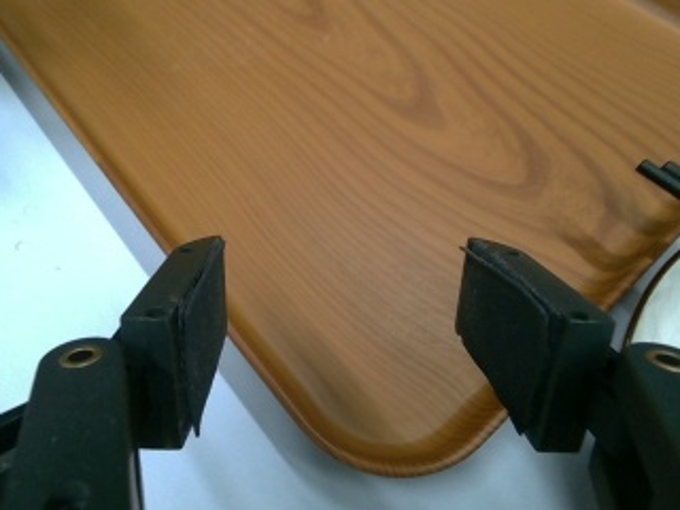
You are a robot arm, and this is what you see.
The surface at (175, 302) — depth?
About 7.2 cm from the camera.
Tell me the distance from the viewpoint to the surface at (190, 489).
The depth is 12.5 cm.
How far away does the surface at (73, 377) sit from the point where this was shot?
Somewhere near 6.0 cm.
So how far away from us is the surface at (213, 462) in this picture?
That's 12.9 cm.
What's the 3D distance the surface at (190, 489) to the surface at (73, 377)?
Straight line: 8.1 cm.
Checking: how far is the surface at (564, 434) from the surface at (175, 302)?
About 6.6 cm.
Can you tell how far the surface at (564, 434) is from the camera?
It's about 7.8 cm away.
